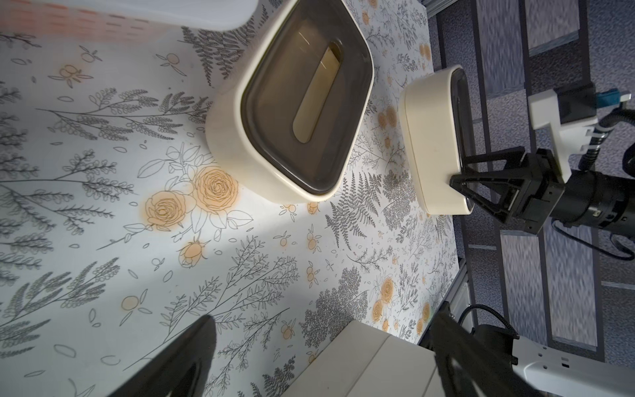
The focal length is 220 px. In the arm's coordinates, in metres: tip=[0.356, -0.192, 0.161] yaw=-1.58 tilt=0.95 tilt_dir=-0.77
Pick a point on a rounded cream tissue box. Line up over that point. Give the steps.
Rounded cream tissue box: at (291, 103)
Going straight down, the gripper lands at: (209, 279)
Error right in the picture ≈ 0.030 m
Error up in the picture ≈ 0.135 m
Picture right, in the arm's axes = (cos(yaw), sin(yaw)) = (cos(-1.58), sin(-1.58)) = (-0.009, -1.000)
Picture up, in the arm's axes = (-sin(yaw), cos(yaw)) = (1.000, -0.009)
Move = error right × picture right + error up × picture up = 0.030 × (-0.009, -1.000) + 0.135 × (1.000, -0.009) = (0.135, -0.031) m
Target = tip + move = (0.356, -0.192) + (0.135, -0.031) = (0.491, -0.223) m
Length of the move = √(0.135² + (-0.031)²) = 0.139 m
Already lined up (within 0.02 m)? 0.139 ≥ 0.02, so no
